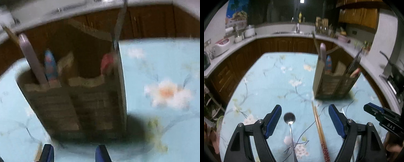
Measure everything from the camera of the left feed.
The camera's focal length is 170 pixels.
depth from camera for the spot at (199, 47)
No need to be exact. 19 inches.
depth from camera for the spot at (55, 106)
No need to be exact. 10 inches.
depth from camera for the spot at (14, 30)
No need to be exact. 57 inches.
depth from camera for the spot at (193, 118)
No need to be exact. 10 inches.
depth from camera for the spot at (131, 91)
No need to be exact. 14 inches.
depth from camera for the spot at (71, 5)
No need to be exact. 70 inches.
